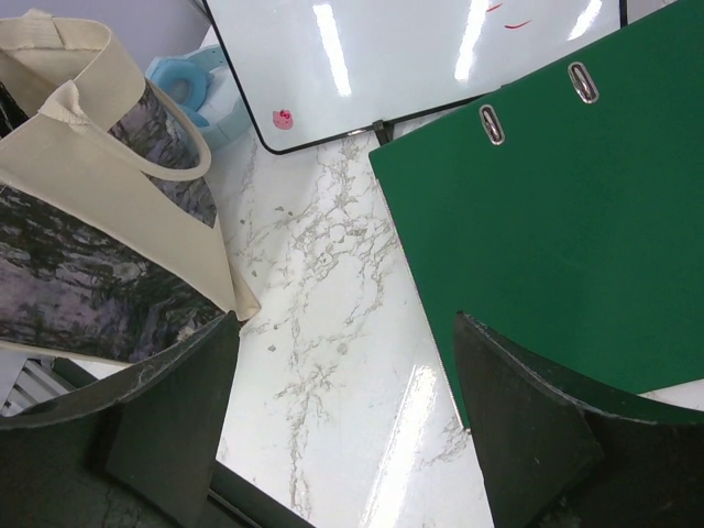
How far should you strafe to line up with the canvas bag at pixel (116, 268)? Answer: 0.239 m left
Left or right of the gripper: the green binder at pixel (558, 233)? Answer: Right
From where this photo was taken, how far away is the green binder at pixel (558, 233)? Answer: 0.361 m
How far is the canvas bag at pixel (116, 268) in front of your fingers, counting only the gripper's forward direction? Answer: 0.204 m
